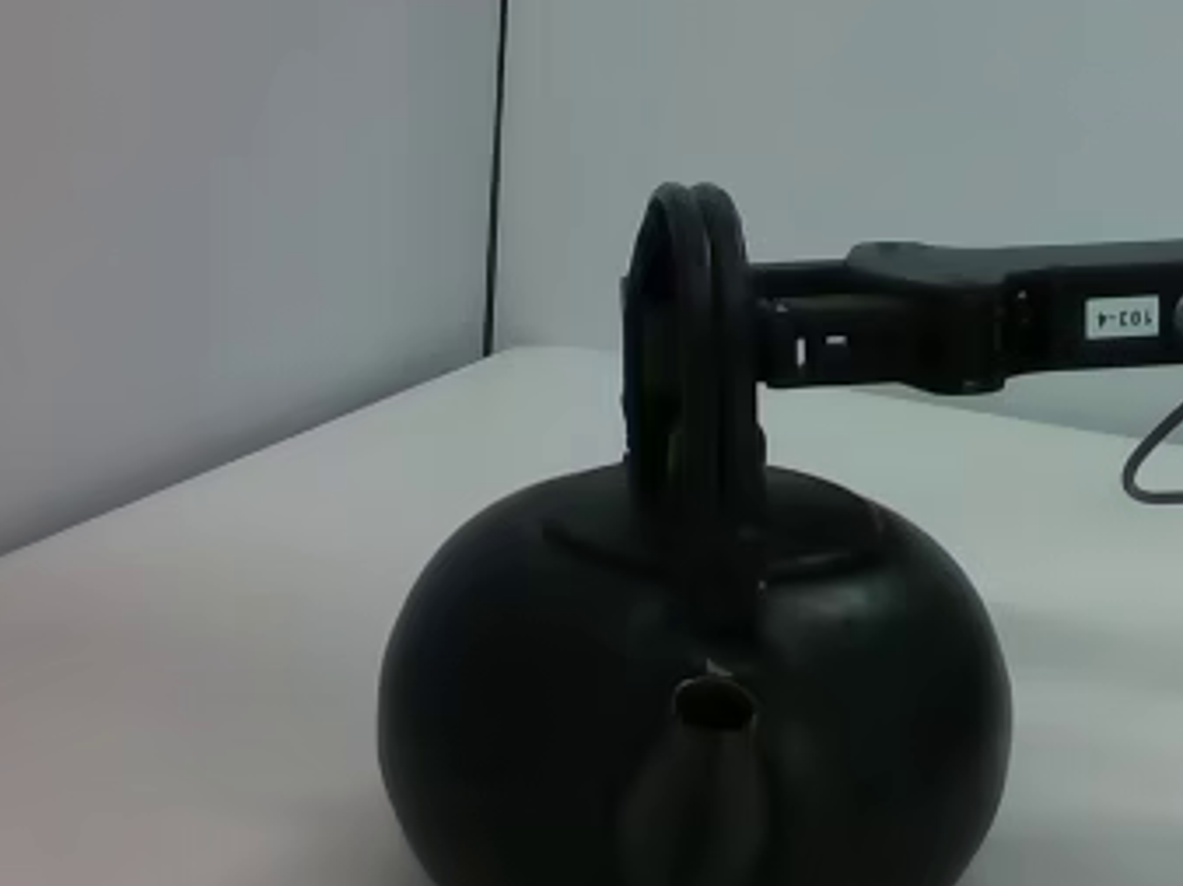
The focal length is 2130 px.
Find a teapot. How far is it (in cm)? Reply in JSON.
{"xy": [698, 733], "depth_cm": 39.8}
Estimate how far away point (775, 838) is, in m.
0.404
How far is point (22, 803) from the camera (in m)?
0.495
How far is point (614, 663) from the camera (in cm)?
40.6
